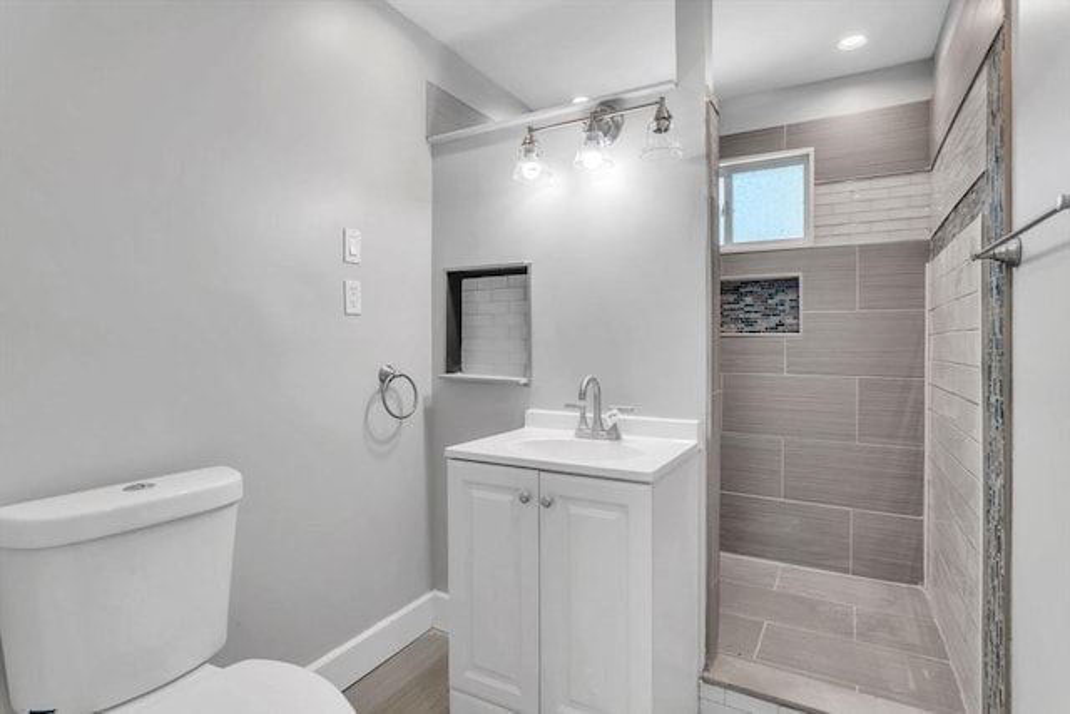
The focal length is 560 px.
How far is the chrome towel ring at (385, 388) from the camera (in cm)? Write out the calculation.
Edges: (398, 369), (398, 421)
Real span ≈ 20.0 cm
Span in pixels = 421 − 369 = 52 px
Depth = focal length × real span ÷ span in pixels = 560 × 20.0 ÷ 52 = 215.4 cm
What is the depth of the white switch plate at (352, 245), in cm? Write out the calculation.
Edges: (352, 228), (352, 264)
Real span ≈ 12.9 cm
Span in pixels = 264 − 228 = 36 px
Depth = focal length × real span ÷ span in pixels = 560 × 12.9 ÷ 36 = 200.7 cm
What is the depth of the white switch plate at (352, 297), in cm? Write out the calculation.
Edges: (352, 280), (353, 316)
Real span ≈ 13.0 cm
Span in pixels = √((353 − 352)² + (316 − 280)²) = 36 px
Depth = focal length × real span ÷ span in pixels = 560 × 13.0 ÷ 36 = 202.2 cm
